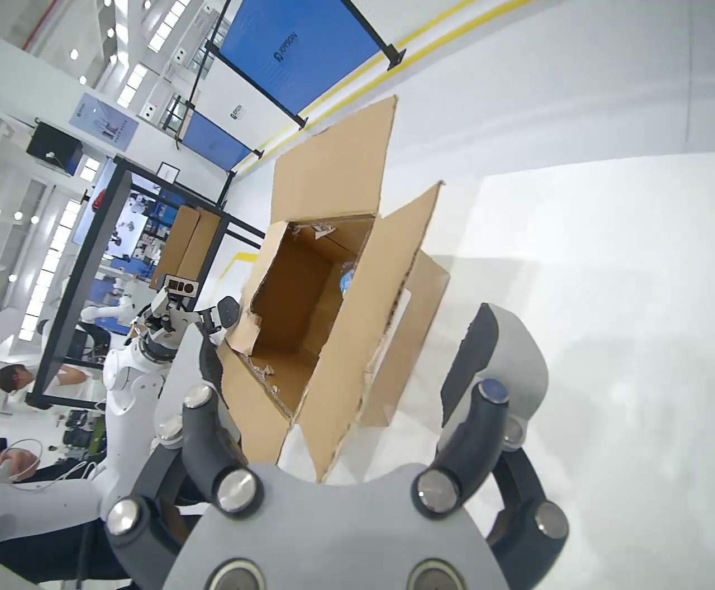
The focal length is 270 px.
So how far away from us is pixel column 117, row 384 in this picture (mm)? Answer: It's about 437 millimetres away.
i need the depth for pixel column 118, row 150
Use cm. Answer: 315.8 centimetres from the camera.
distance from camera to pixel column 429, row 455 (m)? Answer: Maybe 0.327 metres.
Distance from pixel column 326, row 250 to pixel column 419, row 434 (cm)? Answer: That's roughly 34.9 centimetres.
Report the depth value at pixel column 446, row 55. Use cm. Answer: About 155.5 centimetres.
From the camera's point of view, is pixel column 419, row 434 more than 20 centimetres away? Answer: yes
